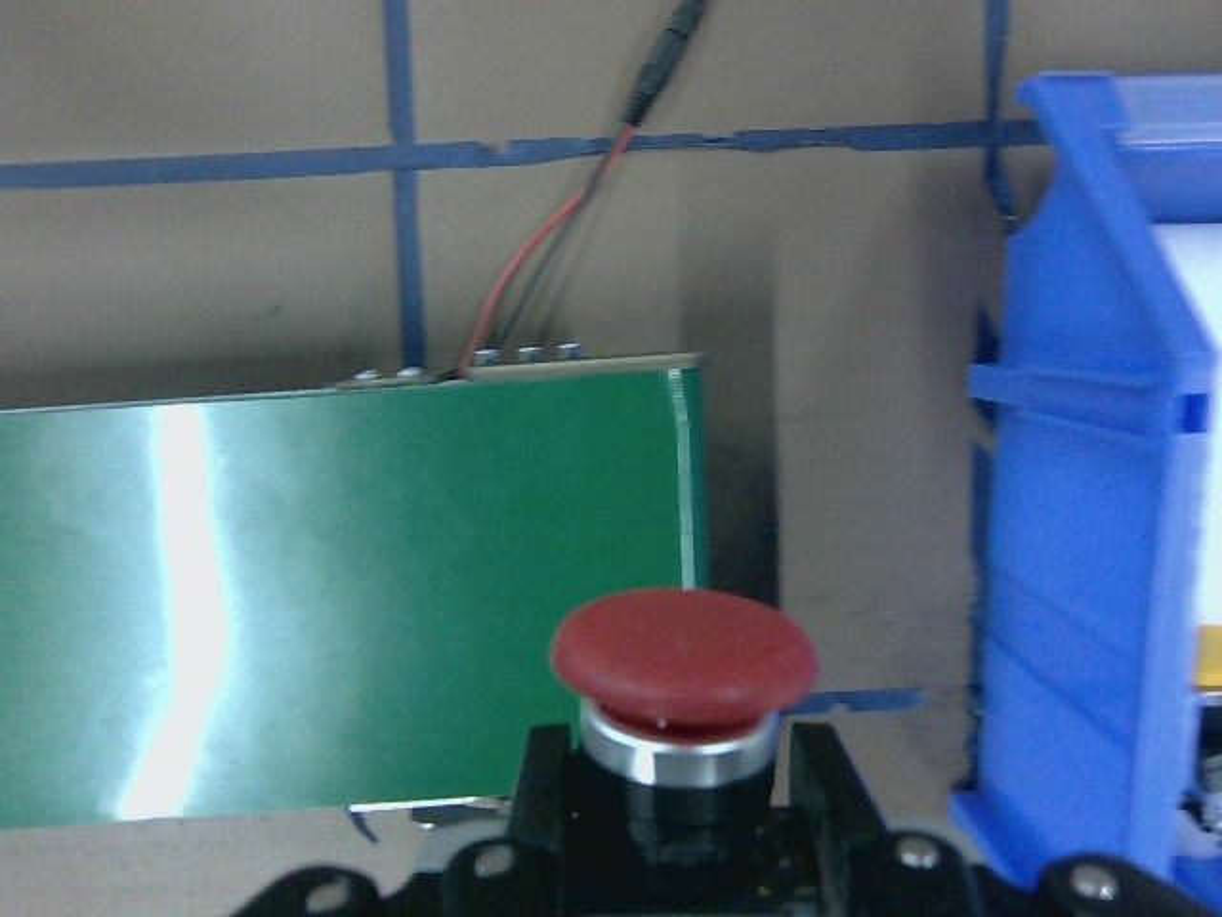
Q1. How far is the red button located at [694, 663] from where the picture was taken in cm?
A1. approximately 13.2 centimeters

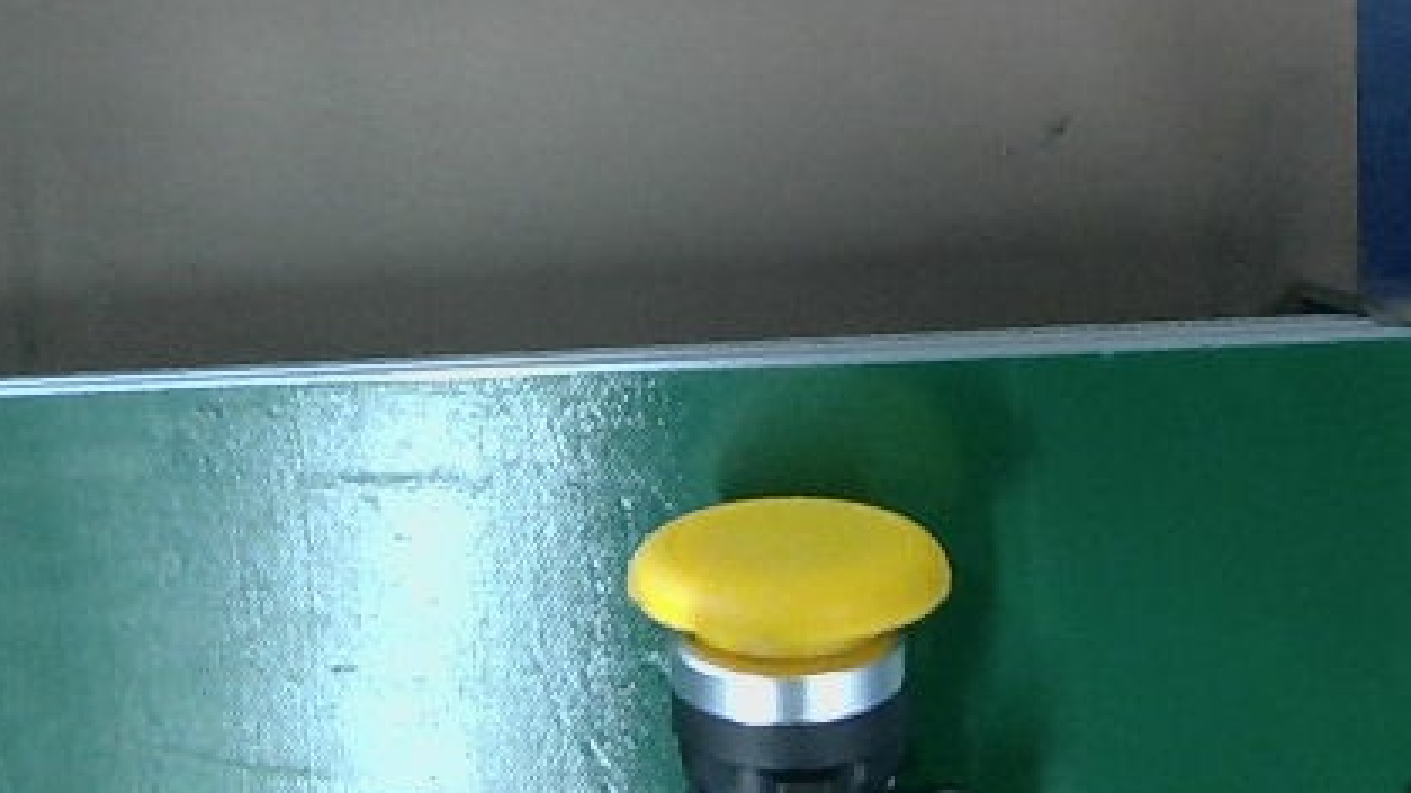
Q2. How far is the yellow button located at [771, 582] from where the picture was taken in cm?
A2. approximately 19.9 centimeters

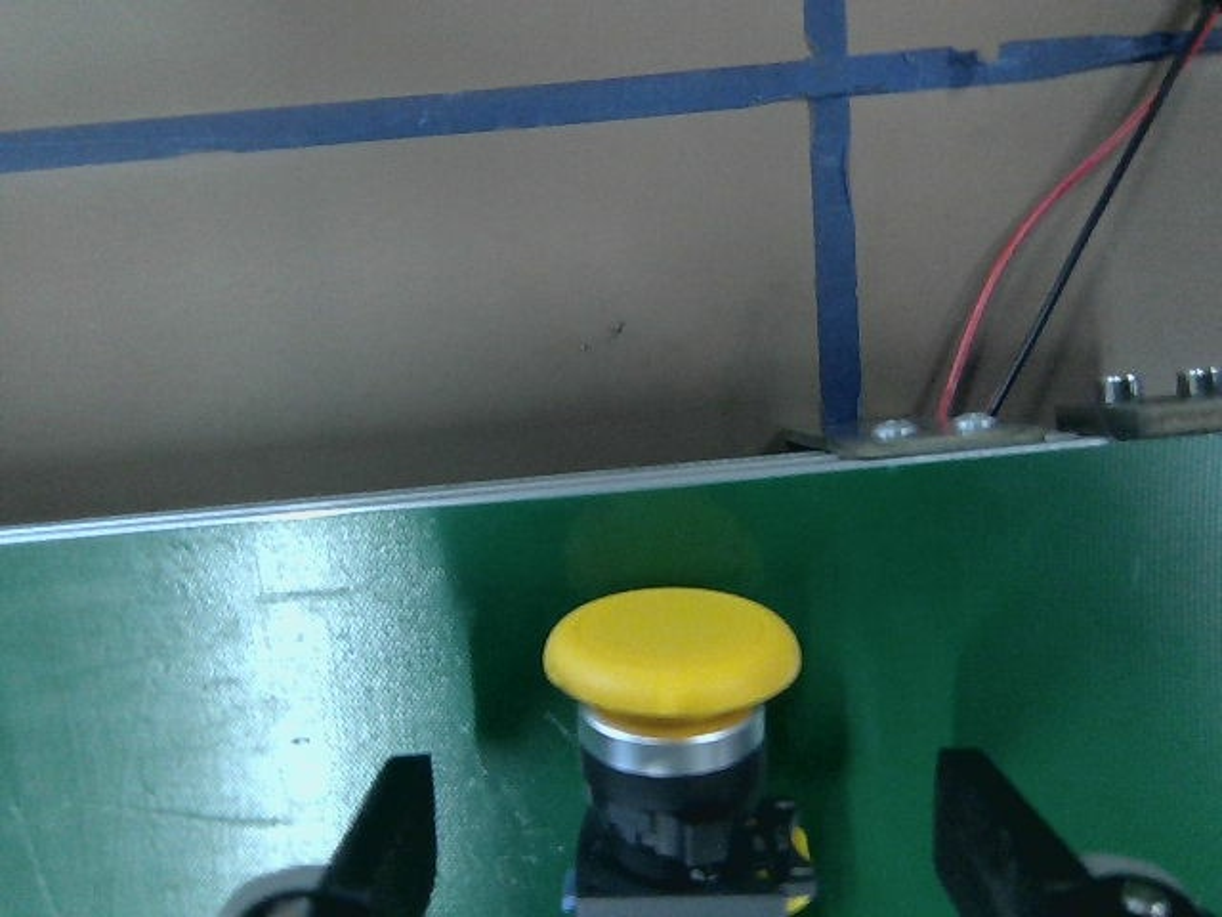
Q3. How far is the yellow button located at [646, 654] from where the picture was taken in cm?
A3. approximately 14.2 centimeters

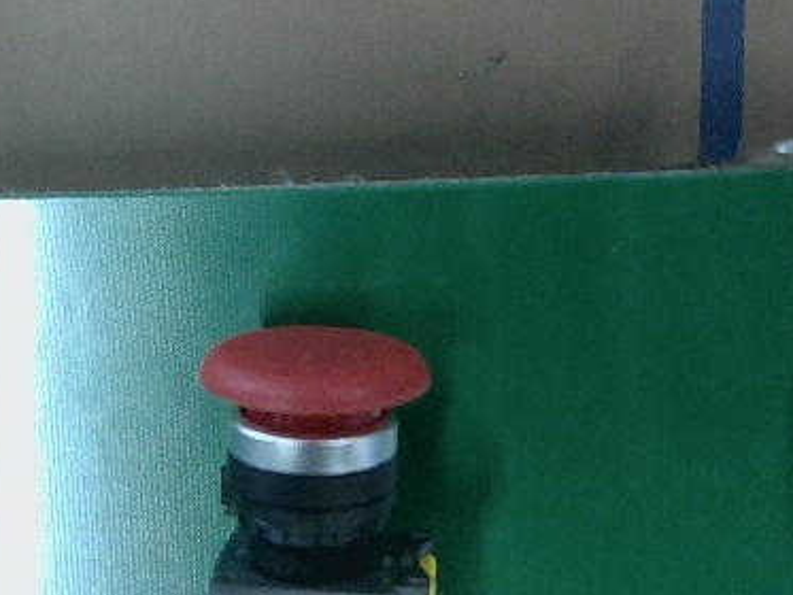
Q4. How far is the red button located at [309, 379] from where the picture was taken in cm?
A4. approximately 17.0 centimeters

